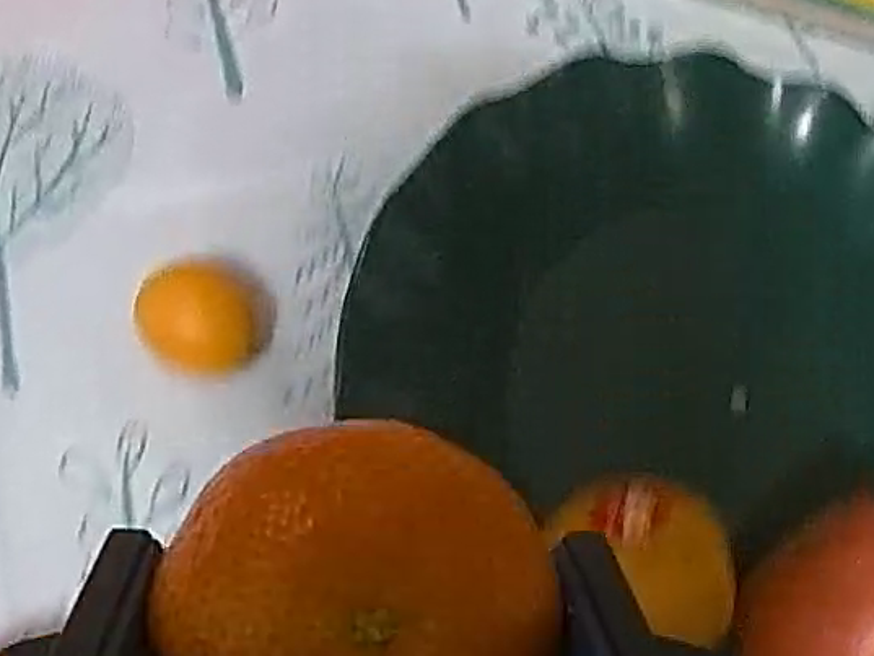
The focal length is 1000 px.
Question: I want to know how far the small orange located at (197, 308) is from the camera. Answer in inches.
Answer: 10.8in

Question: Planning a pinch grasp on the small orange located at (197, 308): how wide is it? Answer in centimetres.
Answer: 3.5cm

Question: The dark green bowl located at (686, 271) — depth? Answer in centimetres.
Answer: 30.7cm

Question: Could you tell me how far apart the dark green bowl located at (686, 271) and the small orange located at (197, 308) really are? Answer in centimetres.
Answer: 15.4cm

